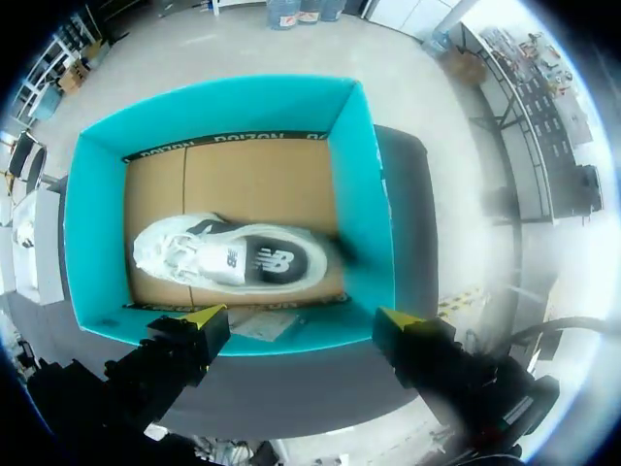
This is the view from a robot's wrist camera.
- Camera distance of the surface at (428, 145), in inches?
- 50.3 in
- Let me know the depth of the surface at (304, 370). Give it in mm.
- 319 mm
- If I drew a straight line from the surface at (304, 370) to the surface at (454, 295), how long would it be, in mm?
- 1558 mm
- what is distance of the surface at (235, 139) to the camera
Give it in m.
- 0.303 m
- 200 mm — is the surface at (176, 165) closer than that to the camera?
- no
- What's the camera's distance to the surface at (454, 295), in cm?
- 127.1 cm
